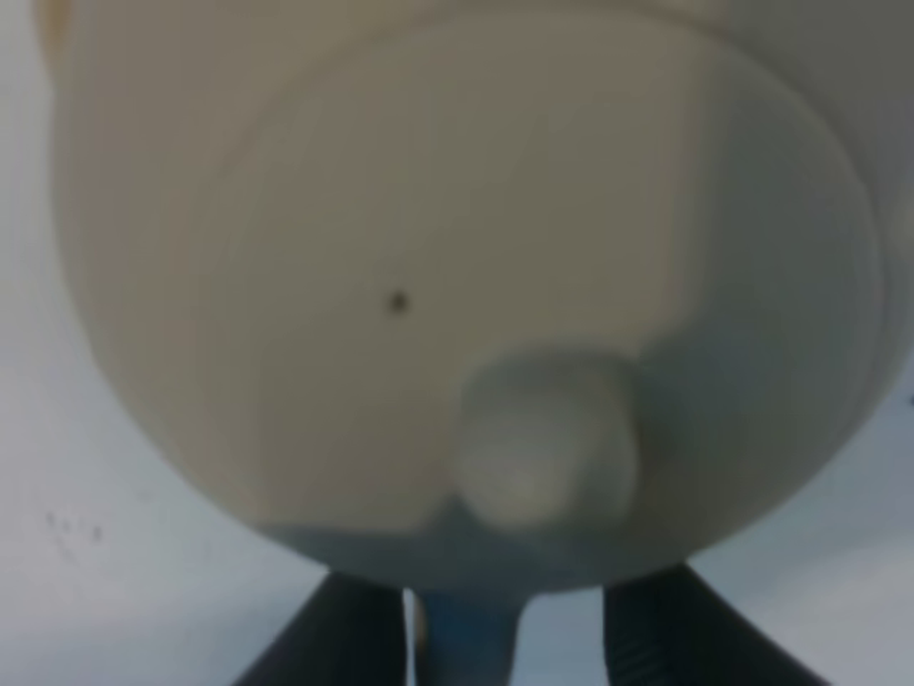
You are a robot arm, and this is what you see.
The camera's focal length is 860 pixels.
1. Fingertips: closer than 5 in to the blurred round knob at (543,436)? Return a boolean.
True
